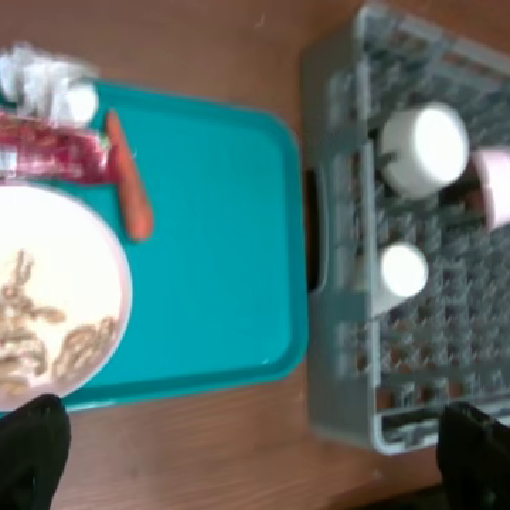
Prompt: Should the camera pan left to bring the red shiny snack wrapper to the centre of the shot?
Response: yes

Prompt: After mirroring the image top-to-bottom, on which side of the gripper, left or right, would the red shiny snack wrapper sit?
Response: left

